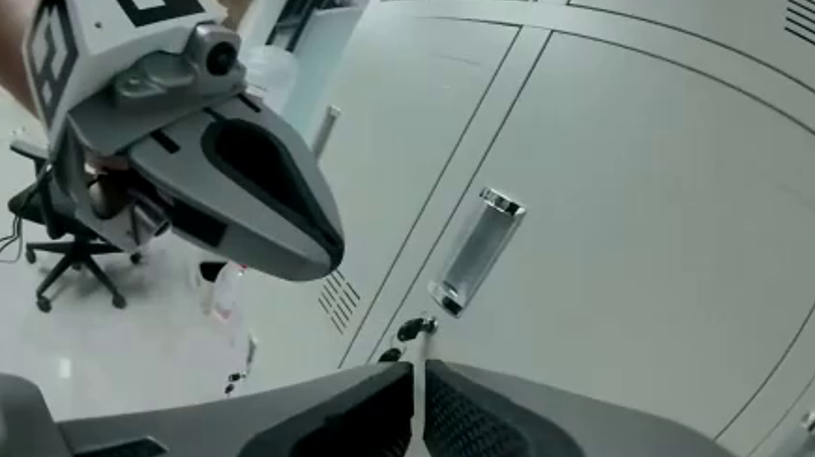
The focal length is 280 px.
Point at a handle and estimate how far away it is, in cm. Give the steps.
Location: (473, 250)
Edge pixels: (446, 309), (507, 195)
Size in the image = sqrt((507 - 446)**2 + (309 - 195)**2) = 129 px
True size ~ 11.2 cm
Depth = focal length * true size / size in the image = 280 * 11.2 / 129 = 24.3 cm
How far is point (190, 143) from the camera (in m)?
0.110
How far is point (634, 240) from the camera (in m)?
0.164
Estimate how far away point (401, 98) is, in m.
0.312
